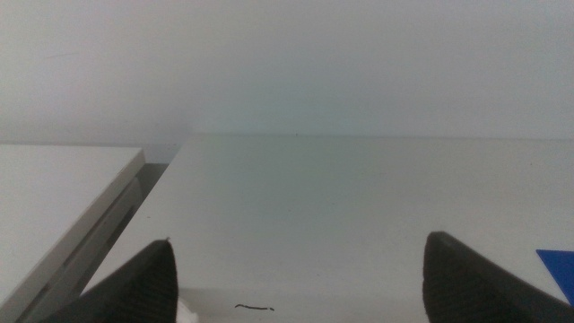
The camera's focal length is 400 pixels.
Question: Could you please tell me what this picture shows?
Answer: Two dark gripper fingers reach in from the bottom over a mostly bare, pale grey surface with a small dark curved item on it, part of something blue at the right edge, a raised white shape on the left and a pale wall behind.

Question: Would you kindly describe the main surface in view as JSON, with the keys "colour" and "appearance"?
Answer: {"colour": "pale grey", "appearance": "flat, smooth and mostly empty"}

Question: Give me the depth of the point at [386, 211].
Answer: 0.463 metres

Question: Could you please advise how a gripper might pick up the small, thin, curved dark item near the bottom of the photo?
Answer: Pinch it gently between the fingertips.

